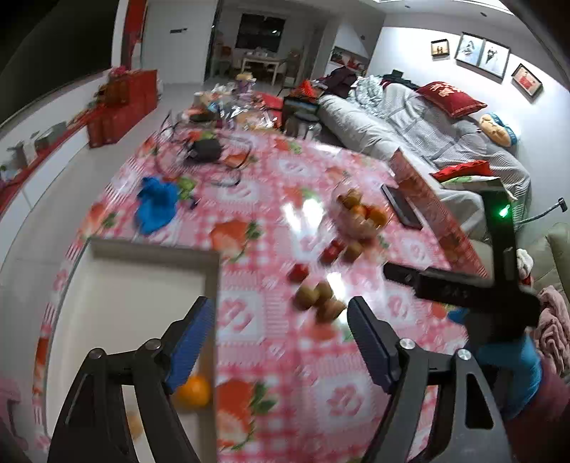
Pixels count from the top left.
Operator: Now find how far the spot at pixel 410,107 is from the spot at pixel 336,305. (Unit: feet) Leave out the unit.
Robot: 7.6
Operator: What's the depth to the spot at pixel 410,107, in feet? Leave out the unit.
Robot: 5.2
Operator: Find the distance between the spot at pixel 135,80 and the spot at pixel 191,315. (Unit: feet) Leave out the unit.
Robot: 8.5
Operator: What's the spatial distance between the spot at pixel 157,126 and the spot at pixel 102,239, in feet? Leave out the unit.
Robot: 7.1
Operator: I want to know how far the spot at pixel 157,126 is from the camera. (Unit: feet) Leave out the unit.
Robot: 5.7
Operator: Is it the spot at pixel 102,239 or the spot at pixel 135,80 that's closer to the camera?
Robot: spot at pixel 102,239
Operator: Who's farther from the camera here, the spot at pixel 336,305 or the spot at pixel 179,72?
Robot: spot at pixel 179,72
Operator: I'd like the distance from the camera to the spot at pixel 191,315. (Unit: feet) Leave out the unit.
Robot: 0.3
